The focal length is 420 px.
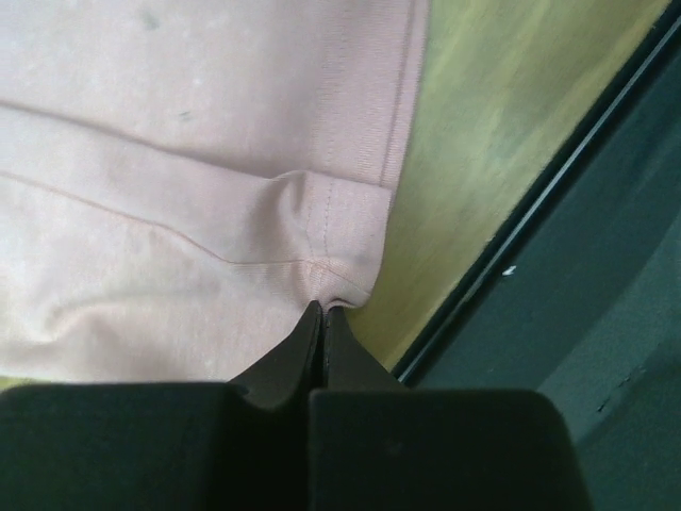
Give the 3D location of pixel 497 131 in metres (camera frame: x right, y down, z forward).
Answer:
(0.052, -0.044, 0.140)

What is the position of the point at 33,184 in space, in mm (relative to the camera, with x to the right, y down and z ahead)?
(-116, -28, 154)

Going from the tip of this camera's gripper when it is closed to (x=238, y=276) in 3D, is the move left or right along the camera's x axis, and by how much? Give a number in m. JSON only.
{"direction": "left", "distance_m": 0.032}

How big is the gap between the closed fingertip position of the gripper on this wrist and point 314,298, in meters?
0.007

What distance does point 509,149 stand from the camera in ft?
0.46

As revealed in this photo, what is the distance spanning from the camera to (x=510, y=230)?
0.15 m

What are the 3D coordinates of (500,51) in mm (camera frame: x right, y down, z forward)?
(52, -68, 135)

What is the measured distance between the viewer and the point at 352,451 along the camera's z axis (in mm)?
30

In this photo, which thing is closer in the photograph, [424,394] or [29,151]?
[424,394]

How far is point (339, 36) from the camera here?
0.450ft

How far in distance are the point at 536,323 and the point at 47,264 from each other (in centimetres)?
18.7

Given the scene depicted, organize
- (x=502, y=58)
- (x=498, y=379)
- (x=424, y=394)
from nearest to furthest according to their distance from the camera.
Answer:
(x=424, y=394)
(x=502, y=58)
(x=498, y=379)

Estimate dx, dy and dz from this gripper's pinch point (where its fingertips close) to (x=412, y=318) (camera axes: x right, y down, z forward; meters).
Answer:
(0.032, 0.003, 0.007)

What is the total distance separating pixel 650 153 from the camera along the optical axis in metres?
0.14

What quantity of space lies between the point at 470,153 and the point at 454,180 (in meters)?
0.01

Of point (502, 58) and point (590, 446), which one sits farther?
point (590, 446)

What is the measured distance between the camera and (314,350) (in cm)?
10.1

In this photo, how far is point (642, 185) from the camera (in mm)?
141

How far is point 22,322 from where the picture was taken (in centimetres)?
16.3

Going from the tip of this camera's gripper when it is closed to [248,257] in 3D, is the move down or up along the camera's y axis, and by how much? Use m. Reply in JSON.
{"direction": "up", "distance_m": 0.020}

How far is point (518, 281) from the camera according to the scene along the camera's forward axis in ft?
0.49

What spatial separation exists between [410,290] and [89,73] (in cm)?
13.7

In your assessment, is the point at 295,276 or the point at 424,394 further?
the point at 295,276

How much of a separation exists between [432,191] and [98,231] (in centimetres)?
12.4

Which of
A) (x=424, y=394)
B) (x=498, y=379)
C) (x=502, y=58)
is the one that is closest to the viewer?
(x=424, y=394)

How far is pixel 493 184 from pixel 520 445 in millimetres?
127
